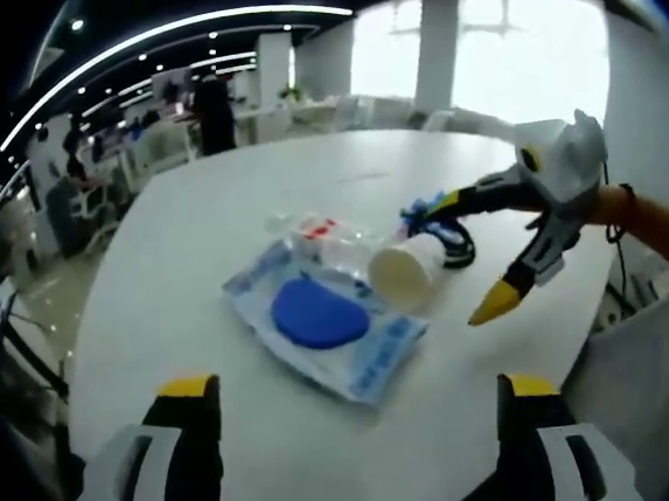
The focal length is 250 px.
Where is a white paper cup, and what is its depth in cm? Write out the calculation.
Pixel: (405, 270)
Edges: (388, 247), (431, 290)
Size in pixels = √((431 − 388)² + (290 − 247)²) = 61 px
True size ≈ 6.1 cm
Distance from the camera = focal length × true size ÷ size in pixels = 250 × 6.1 ÷ 61 = 25.0 cm
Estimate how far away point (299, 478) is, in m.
0.137
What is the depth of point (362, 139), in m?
0.928
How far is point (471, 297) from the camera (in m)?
0.288
